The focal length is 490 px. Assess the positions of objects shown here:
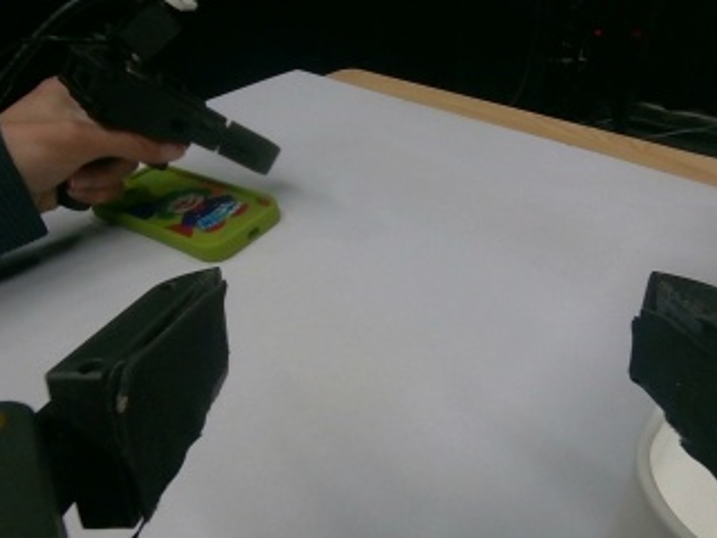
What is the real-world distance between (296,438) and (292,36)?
54.12 inches

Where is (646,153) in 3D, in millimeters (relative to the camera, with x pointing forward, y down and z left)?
(458, -112, -280)

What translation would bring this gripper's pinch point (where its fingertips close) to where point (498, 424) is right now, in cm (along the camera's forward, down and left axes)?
(11.2, 6.6, -5.2)

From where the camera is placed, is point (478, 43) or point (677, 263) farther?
point (478, 43)

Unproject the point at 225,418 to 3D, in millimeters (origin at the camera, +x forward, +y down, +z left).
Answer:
(241, 73, 65)

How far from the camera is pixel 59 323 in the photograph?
0.995 feet

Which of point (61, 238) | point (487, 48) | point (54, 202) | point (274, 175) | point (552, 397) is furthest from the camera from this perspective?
point (487, 48)

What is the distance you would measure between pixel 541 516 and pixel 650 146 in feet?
1.372

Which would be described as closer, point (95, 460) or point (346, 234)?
point (95, 460)

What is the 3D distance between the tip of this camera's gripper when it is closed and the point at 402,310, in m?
0.179

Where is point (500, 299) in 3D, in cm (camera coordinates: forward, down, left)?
(28.9, 1.8, -8.6)

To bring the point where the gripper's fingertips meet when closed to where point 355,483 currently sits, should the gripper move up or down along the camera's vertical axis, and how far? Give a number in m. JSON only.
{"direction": "down", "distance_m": 0.086}

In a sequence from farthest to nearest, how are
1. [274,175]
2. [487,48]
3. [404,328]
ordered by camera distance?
[487,48] > [274,175] > [404,328]

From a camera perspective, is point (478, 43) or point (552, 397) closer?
point (552, 397)

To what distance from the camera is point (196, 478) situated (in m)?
0.218

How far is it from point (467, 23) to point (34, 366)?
157.2cm

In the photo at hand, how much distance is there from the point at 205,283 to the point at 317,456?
158mm

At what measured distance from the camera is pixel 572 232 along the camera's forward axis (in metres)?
0.337

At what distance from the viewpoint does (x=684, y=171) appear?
0.424m

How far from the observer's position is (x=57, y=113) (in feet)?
1.019

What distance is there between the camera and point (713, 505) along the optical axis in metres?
0.183

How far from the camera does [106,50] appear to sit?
0.297 metres

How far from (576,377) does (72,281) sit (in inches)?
12.67

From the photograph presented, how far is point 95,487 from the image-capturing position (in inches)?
2.56

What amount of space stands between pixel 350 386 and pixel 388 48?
1.543m

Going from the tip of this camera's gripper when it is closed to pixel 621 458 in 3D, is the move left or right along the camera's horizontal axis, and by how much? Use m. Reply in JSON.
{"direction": "right", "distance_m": 0.101}

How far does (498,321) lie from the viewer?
0.275 metres
